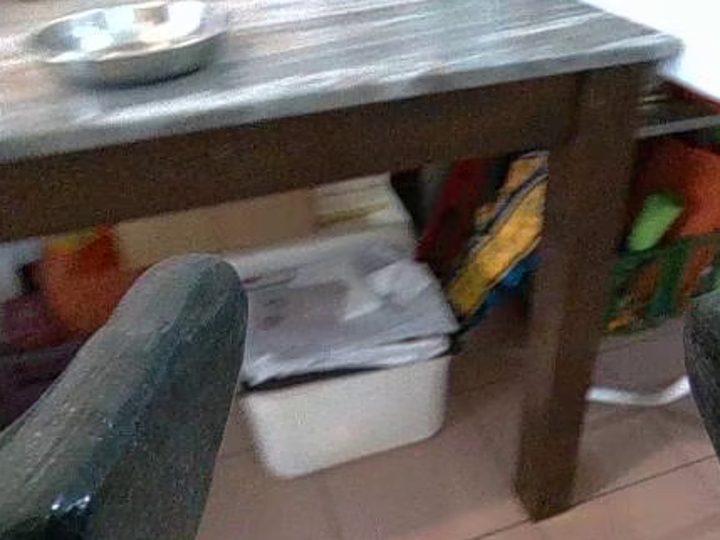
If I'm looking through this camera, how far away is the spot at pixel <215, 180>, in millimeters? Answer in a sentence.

The camera sees the spot at pixel <215, 180> at a depth of 506 mm.

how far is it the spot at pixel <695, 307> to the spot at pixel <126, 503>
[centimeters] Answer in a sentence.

A string stretched from the spot at pixel <695, 307> to the spot at pixel <126, 503> would measure 7.8 cm.

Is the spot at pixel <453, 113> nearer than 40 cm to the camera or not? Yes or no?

No.

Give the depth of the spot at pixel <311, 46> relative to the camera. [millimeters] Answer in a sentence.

The spot at pixel <311, 46> appears at a camera distance of 584 mm.

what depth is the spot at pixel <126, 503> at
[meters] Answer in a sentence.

In camera coordinates, the spot at pixel <126, 503> has a depth of 0.065 m.

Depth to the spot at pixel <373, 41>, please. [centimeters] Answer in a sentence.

Along the camera's viewing axis, the spot at pixel <373, 41> is 58.9 cm out.

